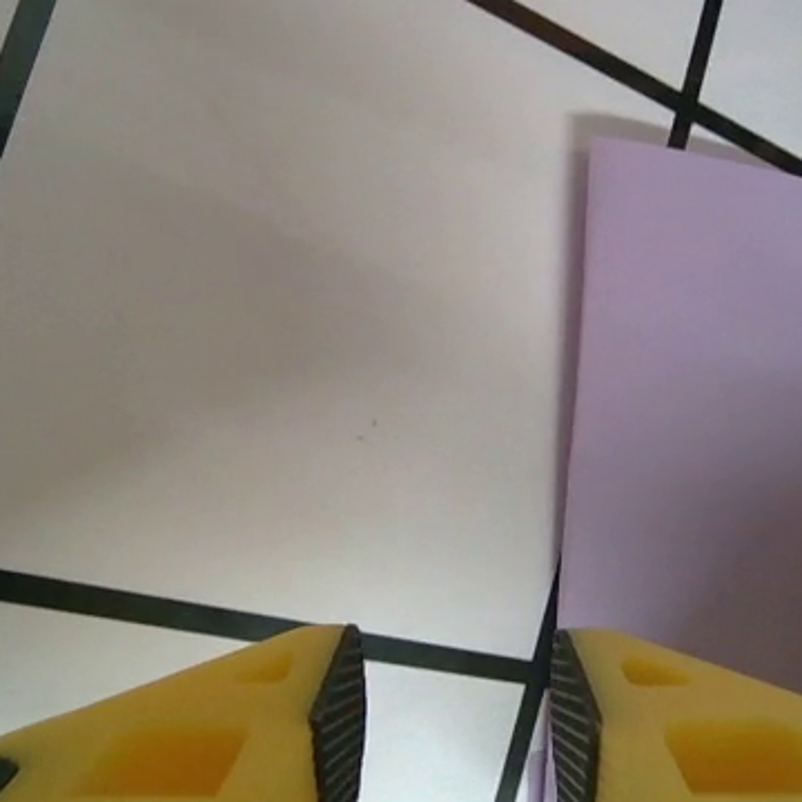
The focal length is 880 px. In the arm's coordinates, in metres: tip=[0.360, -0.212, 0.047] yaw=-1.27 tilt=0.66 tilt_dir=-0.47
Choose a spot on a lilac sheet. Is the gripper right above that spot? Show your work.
Lilac sheet: at (763, 433)
Where the gripper would land: (331, 580)
Offset right in the image ≈ 0.084 m
Offset up in the image ≈ 0.018 m
Image right, in the arm's axes = (cos(yaw), sin(yaw)) = (cos(-1.27), sin(-1.27)) = (0.296, -0.955)
Image up, in the arm's axes = (-sin(yaw), cos(yaw)) = (0.955, 0.296)
Move = offset right * image right + offset up * image up = 0.084 * (0.296, -0.955) + 0.018 * (0.955, 0.296) = (0.042, -0.075) m
Goal = tip + move = (0.360, -0.212) + (0.042, -0.075) = (0.402, -0.287) m
Distance to move = sqrt(0.042^2 + (-0.075)^2) = 0.086 m
Lined up (within 0.02 m)? 0.086 >= 0.02, so no
